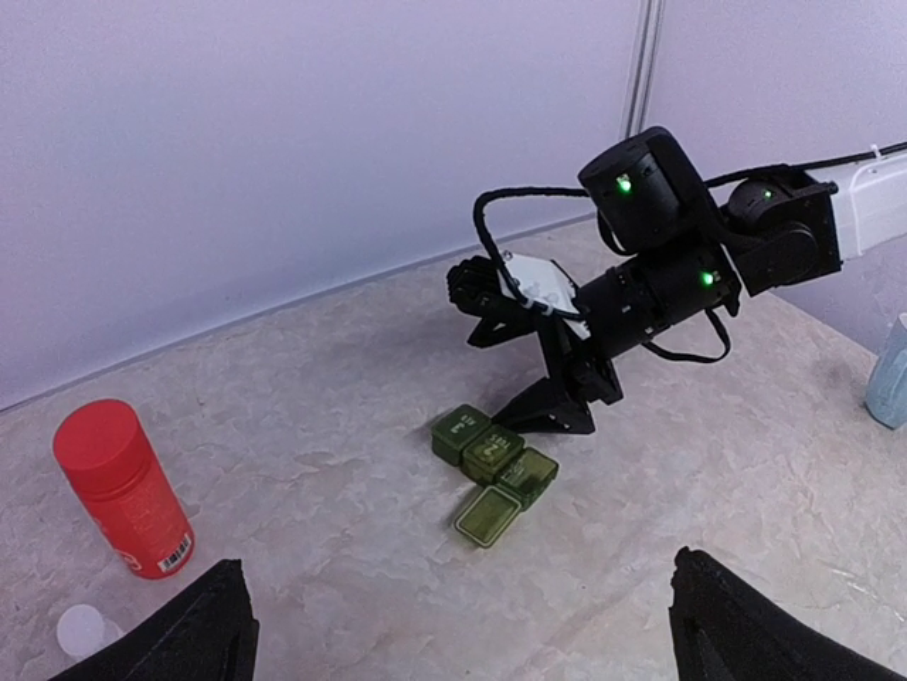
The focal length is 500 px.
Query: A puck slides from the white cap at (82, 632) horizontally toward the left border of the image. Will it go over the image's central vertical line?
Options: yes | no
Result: no
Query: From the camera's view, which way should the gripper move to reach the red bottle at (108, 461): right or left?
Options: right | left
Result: left
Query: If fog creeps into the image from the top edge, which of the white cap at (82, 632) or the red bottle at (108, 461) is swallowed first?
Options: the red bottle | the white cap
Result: the red bottle
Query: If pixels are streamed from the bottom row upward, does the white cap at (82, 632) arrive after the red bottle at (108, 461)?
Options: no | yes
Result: no
